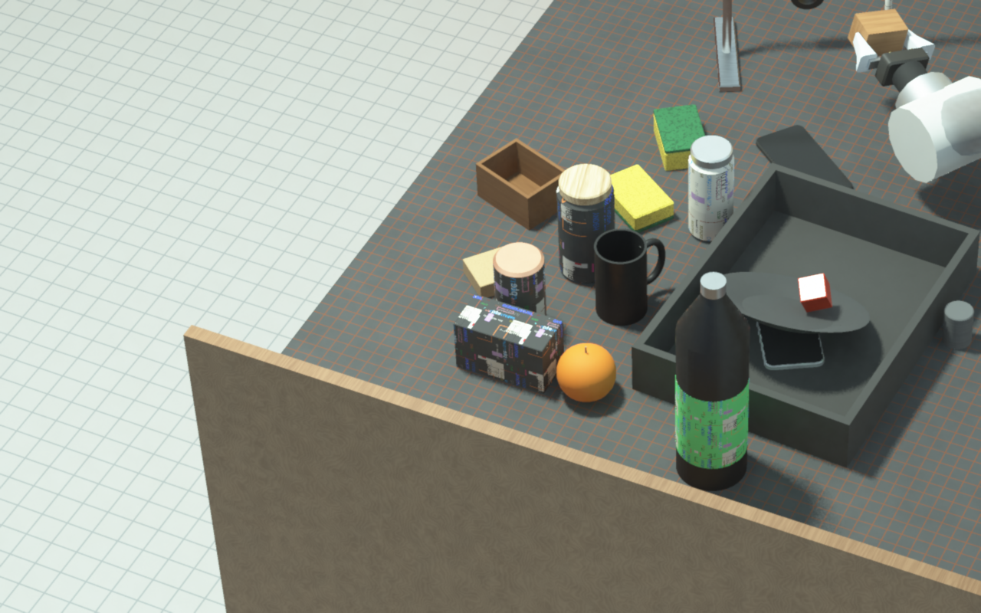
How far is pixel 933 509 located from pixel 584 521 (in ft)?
1.463

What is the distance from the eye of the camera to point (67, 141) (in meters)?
5.611

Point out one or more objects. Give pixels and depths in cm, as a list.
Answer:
- sponge [677,134]: 415.2 cm

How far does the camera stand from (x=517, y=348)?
3.811 metres

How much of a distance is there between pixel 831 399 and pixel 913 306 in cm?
20.5

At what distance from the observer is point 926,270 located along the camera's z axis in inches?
156.70

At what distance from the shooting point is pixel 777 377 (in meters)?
3.846

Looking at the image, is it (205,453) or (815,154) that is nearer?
(205,453)

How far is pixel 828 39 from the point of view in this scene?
14.276 ft

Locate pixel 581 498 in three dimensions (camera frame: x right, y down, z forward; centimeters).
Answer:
(10.6, 22.4, 352.5)

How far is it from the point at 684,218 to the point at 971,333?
1.448 feet

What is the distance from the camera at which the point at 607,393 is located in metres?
3.814

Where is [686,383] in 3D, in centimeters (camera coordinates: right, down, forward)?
(23.4, 9.2, 360.4)

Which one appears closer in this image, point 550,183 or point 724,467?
point 724,467

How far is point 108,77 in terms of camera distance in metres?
5.747

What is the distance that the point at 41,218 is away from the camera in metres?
5.454

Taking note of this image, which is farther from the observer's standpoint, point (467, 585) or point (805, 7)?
point (805, 7)

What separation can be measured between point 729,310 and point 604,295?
15.16 inches
